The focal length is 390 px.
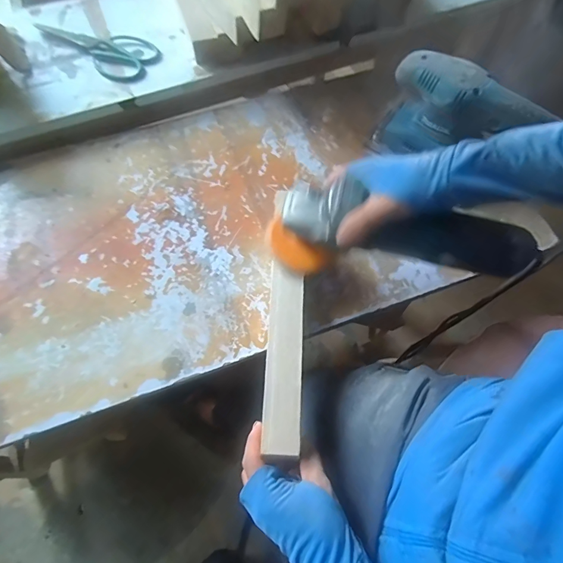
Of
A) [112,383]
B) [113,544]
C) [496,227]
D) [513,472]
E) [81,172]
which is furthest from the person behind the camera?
[113,544]

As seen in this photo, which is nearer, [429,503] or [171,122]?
[429,503]

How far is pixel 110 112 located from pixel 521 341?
2.414 feet

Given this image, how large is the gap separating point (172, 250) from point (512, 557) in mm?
491

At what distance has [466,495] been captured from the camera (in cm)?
26.6

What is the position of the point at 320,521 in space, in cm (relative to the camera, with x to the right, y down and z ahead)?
(3.6, 22.2, 35.7)

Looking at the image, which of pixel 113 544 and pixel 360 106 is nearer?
pixel 360 106

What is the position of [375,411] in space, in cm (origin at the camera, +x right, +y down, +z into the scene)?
(10.7, 14.8, 43.8)

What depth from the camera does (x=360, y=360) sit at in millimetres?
1257

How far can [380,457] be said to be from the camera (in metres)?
0.41

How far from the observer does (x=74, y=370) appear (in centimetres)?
48.5

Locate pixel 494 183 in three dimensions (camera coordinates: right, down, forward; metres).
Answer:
(0.197, -0.091, 0.356)

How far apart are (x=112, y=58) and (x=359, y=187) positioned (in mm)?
535

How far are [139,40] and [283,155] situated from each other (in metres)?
0.34

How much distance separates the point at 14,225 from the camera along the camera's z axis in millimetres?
574

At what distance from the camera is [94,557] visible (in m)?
1.02

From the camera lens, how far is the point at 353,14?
2.265 feet

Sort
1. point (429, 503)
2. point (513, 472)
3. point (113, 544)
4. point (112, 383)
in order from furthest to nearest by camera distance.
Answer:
point (113, 544) → point (112, 383) → point (429, 503) → point (513, 472)

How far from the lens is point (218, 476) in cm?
111.5

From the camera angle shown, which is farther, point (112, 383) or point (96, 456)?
point (96, 456)

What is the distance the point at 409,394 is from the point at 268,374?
0.16 metres

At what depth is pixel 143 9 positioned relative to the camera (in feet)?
2.36

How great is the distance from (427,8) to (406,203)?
576mm
